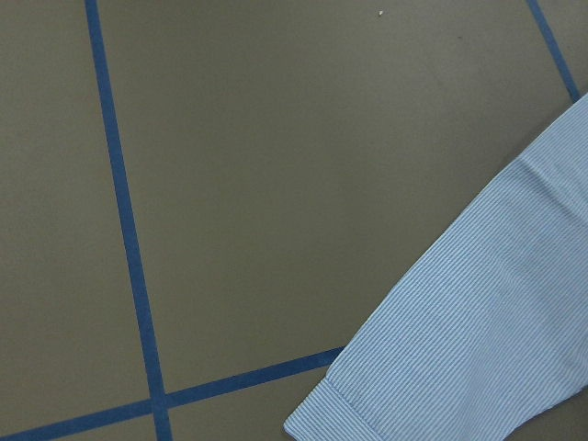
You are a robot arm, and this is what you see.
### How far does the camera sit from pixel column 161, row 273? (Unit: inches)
12.4 inches

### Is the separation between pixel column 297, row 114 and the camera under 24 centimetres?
No

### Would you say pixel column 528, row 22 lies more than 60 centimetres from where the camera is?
No

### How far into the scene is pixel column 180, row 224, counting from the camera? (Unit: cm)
32.5 centimetres

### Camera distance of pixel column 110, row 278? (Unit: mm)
311 millimetres

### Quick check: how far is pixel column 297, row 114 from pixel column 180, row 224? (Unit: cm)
13.1 centimetres

